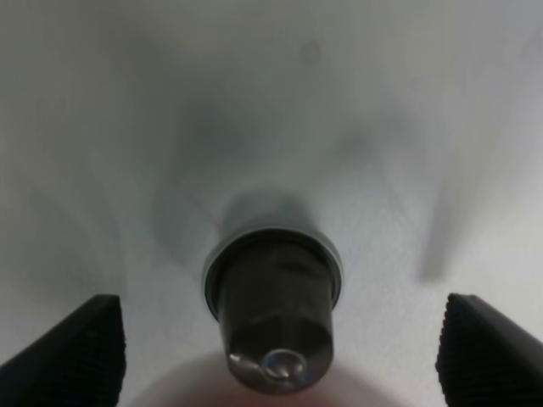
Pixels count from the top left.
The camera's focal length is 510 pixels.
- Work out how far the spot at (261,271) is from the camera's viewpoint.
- 0.118 metres
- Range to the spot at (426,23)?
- 0.109 metres
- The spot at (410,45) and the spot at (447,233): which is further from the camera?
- the spot at (447,233)
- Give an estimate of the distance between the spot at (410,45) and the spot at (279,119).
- 0.032 metres
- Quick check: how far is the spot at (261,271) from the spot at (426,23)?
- 0.065 metres
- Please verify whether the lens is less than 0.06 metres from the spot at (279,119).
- no
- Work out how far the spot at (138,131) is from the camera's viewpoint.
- 0.113 metres
